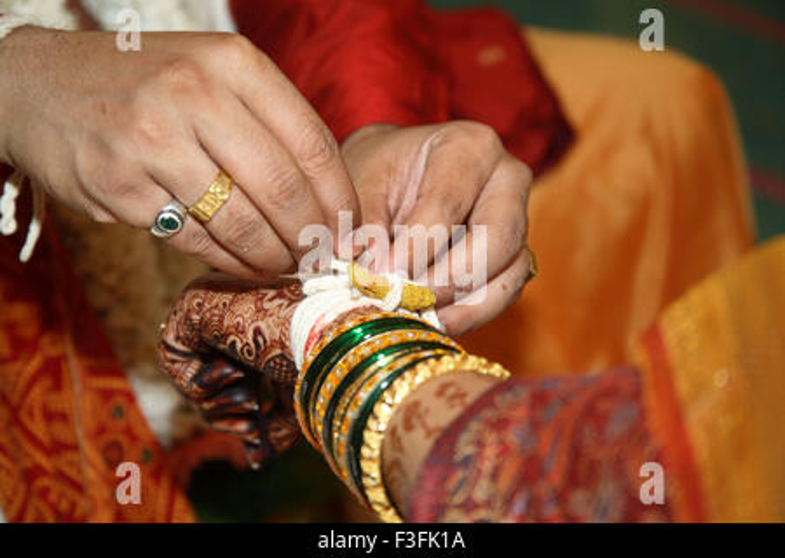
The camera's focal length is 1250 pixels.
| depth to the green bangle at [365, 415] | 42.4 cm. |
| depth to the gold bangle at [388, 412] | 42.0 cm. |
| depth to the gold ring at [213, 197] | 45.5 cm. |
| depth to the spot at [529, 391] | 39.1 cm. |
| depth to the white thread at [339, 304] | 46.9 cm. |
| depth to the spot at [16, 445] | 55.4 cm. |
